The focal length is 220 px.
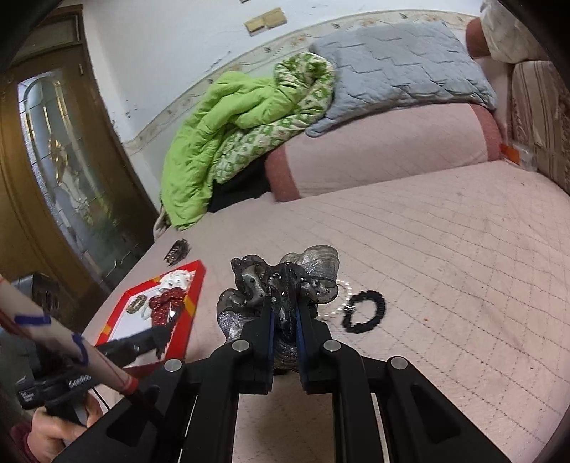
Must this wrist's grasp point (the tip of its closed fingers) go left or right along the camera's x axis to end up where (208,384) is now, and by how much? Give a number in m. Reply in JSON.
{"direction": "left", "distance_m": 0.024}

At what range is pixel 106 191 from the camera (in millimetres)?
896

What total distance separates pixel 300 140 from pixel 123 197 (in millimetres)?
1045

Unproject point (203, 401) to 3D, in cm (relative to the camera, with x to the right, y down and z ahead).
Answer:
(-2.3, 4.6, 5.0)

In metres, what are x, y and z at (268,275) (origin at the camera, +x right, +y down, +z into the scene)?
(-0.008, 0.019, 0.137)

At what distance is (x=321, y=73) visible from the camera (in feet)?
1.565

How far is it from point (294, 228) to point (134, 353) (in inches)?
15.65

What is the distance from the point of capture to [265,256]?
0.425 meters

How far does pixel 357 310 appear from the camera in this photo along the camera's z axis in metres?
0.247

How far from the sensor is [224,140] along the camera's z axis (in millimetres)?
725

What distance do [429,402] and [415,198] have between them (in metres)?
0.444

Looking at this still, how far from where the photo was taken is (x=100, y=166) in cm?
84.8

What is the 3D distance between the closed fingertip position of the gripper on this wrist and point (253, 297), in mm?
19

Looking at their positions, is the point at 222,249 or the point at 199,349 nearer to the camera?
the point at 199,349

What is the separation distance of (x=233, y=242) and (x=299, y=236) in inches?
7.25

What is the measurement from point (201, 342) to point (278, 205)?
46.2cm

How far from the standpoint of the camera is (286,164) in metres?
0.626

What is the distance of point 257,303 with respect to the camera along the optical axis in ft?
0.425

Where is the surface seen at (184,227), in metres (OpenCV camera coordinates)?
(-0.357, -0.069, 0.750)

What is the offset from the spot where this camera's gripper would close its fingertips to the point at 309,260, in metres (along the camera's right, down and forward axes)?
(0.017, -0.026, 0.017)

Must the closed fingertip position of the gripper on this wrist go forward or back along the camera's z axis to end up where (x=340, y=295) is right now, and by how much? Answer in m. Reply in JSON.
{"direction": "forward", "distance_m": 0.149}

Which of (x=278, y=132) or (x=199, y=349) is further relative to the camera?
(x=278, y=132)

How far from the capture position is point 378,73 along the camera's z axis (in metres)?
0.434

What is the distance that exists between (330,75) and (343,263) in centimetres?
53.4

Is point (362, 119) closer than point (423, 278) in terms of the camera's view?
No

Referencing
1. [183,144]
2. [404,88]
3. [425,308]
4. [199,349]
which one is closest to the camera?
[425,308]

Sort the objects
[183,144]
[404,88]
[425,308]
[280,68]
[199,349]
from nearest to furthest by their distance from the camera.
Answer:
1. [425,308]
2. [199,349]
3. [404,88]
4. [280,68]
5. [183,144]
